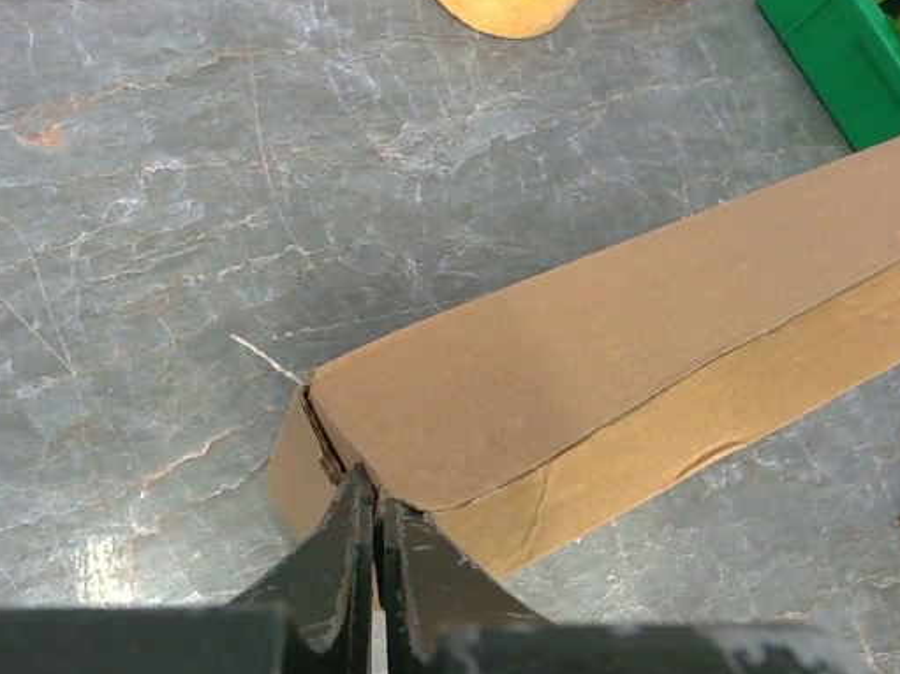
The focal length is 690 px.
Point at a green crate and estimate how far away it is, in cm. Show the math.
Pixel: (848, 48)
Opposite edges: (809, 79), (891, 24)
Size in the image = √((891 - 809)² + (79 - 24)²) = 99 px
Physical size ≈ 5.6 cm
Depth = focal length × physical size / size in the image = 690 × 5.6 / 99 = 39.0 cm
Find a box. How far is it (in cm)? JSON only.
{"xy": [553, 400], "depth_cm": 15.0}
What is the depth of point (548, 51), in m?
0.414
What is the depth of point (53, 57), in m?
0.346
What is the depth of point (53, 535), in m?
0.307
